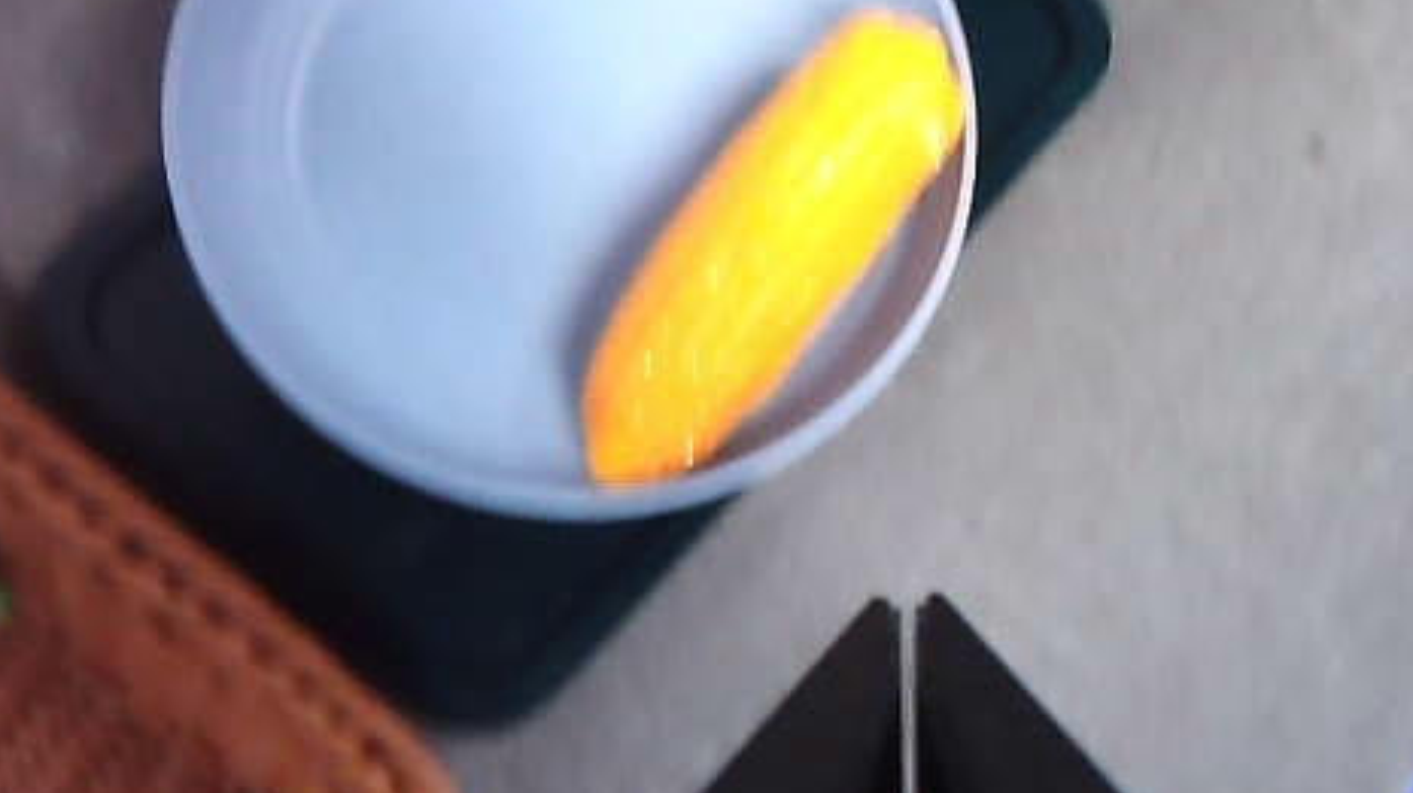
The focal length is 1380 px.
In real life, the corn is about 5.8in long.
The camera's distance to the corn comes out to 13.7in.
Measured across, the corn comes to 1.8in.
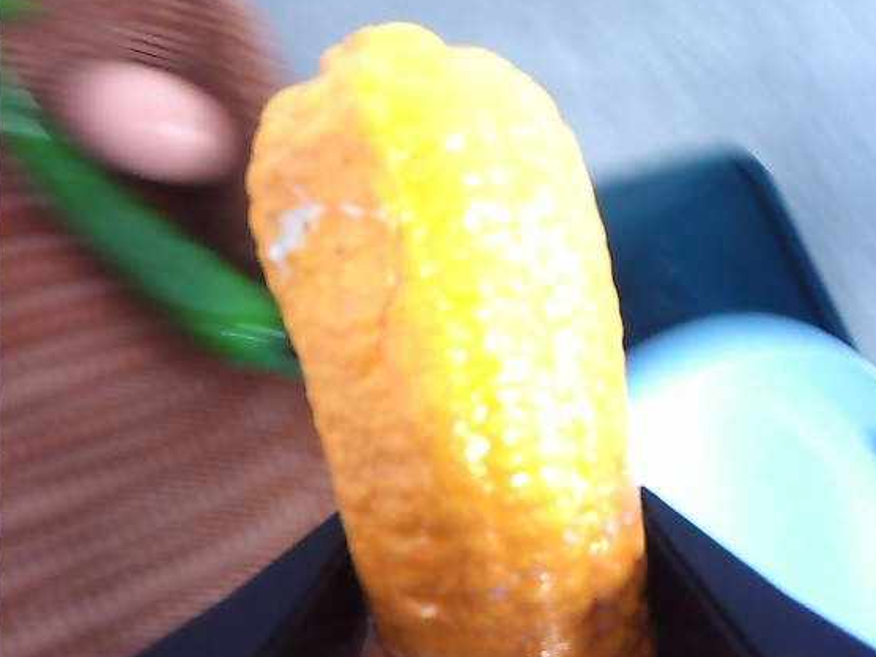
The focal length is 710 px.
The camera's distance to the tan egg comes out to 11.1in.
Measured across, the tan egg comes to 1.7in.
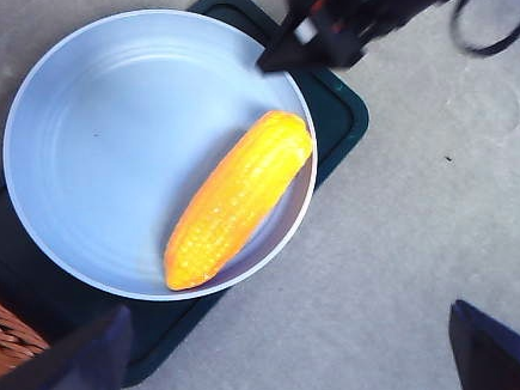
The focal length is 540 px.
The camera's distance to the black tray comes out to 13.6in.
